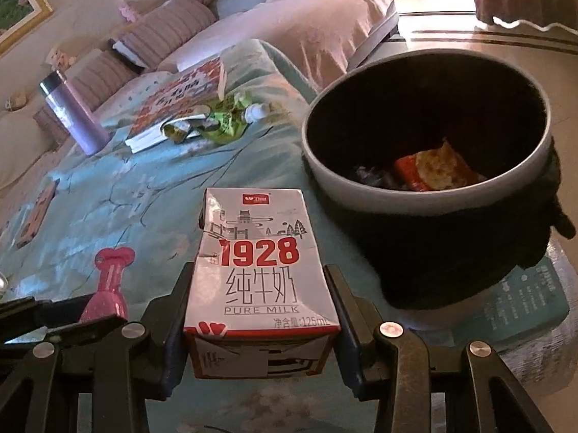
What gripper opening do I need for the milk carton? Use m. 0.045 meters
